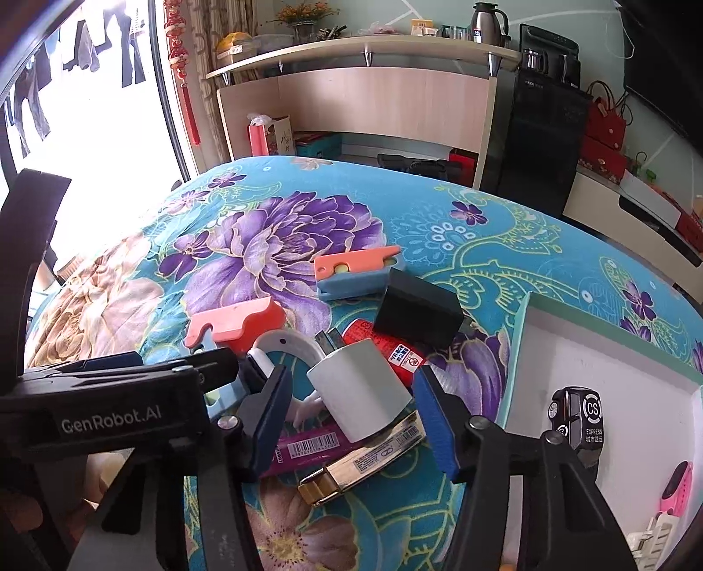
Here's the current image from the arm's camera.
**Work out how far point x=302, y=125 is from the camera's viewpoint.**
about 137.9 centimetres

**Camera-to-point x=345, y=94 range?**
about 113.3 centimetres

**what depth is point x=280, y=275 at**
about 22.4 centimetres

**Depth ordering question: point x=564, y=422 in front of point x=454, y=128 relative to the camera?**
yep

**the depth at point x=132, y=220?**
about 32.0 centimetres

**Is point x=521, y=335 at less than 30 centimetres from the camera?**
yep

